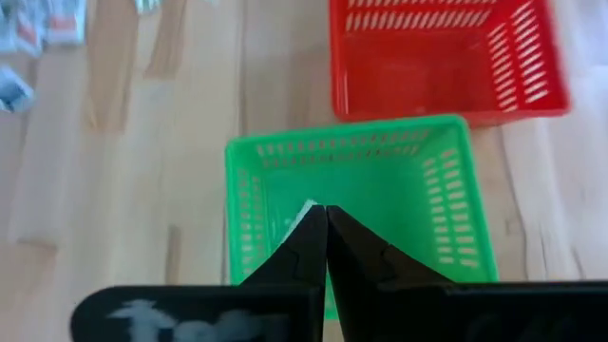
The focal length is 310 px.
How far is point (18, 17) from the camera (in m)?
0.277
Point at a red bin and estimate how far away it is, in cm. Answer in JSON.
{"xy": [433, 56], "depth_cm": 26.5}
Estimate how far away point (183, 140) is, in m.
0.258
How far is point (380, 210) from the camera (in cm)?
24.0
